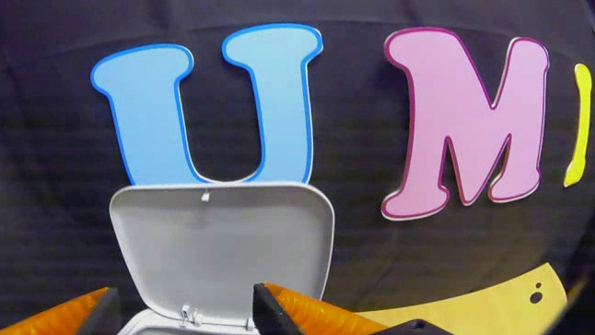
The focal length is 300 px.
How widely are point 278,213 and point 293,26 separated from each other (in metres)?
0.27

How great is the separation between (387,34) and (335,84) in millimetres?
111

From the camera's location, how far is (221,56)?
351mm

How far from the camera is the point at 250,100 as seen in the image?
37.1 cm

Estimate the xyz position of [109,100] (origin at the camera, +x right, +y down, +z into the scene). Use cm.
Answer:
(-27.4, -11.6, 36.2)

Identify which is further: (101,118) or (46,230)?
(46,230)

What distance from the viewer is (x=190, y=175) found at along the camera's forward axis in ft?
1.31

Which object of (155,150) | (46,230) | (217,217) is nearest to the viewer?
(217,217)

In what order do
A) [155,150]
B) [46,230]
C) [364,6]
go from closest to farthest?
[364,6], [155,150], [46,230]

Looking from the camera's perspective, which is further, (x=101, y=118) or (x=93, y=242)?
(x=93, y=242)

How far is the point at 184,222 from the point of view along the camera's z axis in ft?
0.72

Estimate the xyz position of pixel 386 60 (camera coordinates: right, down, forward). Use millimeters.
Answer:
(128, -150, 358)

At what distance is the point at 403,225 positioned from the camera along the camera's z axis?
44.8 centimetres

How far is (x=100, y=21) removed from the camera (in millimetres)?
317

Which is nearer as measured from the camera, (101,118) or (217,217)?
(217,217)

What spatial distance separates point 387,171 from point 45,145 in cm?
57.5

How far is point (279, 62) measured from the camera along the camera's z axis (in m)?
0.35

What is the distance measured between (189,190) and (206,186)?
0.01 metres

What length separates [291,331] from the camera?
0.10 m

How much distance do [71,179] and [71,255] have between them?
219 mm

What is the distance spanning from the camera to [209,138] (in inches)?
15.18

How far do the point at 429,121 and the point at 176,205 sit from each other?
0.34 m

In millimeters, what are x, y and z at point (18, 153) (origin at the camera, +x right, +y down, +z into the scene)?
(-525, -22, 378)
